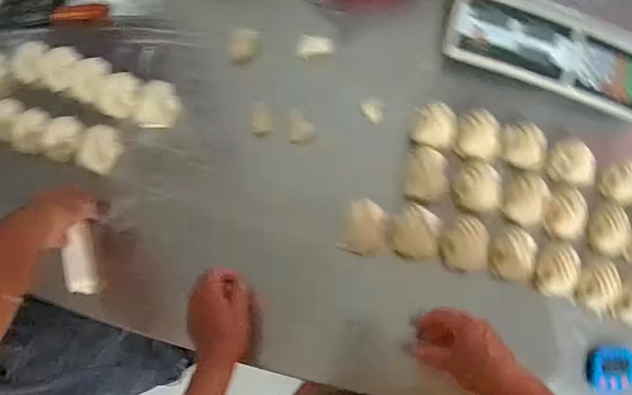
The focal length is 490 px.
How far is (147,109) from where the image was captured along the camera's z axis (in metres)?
0.65

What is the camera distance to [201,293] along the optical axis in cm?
55.0

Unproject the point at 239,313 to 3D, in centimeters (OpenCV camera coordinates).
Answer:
(-9.1, 13.5, 56.0)

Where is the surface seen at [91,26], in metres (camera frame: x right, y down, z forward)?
(-0.380, -0.296, 0.729)

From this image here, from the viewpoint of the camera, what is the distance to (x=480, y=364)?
43.8 cm

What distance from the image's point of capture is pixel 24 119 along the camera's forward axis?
2.104 ft

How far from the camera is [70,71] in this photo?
0.68m

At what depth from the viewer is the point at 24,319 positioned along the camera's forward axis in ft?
1.99

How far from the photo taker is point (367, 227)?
0.59m

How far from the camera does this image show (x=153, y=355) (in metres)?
1.09

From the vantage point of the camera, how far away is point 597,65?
1.993 ft

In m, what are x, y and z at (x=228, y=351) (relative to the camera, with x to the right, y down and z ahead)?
(-0.098, 0.167, 0.511)
